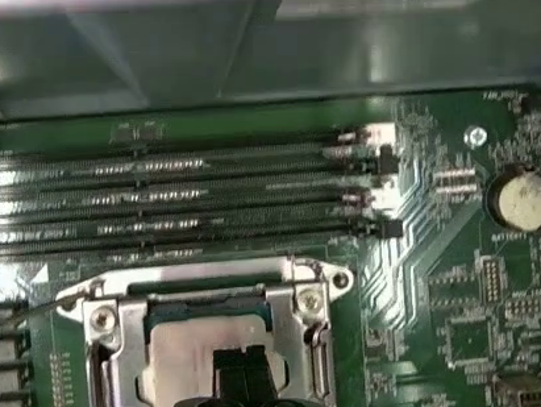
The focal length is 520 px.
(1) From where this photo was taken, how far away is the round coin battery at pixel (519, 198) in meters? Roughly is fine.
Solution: 0.19
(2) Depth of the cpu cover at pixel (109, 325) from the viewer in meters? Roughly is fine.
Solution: 0.17
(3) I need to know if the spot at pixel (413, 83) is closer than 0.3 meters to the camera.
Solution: Yes.
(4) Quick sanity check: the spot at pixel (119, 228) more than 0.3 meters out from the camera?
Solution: No.
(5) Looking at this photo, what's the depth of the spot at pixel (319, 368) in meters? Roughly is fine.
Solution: 0.18
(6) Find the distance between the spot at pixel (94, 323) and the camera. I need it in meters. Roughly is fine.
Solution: 0.17
